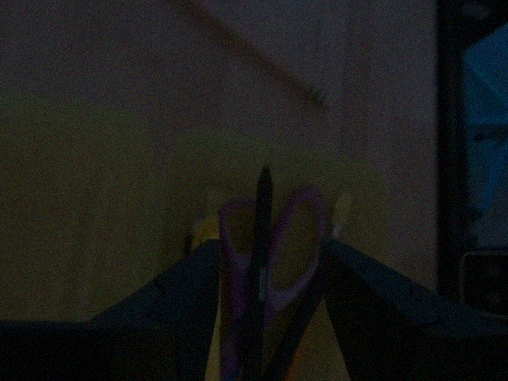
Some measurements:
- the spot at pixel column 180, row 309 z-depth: 6 centimeters.
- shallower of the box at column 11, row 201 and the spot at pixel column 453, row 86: The box at column 11, row 201.
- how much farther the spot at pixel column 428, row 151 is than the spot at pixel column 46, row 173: 11 centimeters.
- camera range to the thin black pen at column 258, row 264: 21 centimeters.
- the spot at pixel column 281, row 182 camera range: 24 centimeters.
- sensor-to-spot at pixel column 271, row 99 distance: 26 centimeters.
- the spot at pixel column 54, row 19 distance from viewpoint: 21 centimeters.
